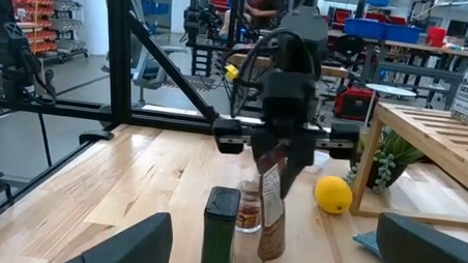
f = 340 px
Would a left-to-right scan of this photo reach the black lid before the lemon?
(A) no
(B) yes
B
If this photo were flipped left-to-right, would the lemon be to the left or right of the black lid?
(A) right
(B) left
B
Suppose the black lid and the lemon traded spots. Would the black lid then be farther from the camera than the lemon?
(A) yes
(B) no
A
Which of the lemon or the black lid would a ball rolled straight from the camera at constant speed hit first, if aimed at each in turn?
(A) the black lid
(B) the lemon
A
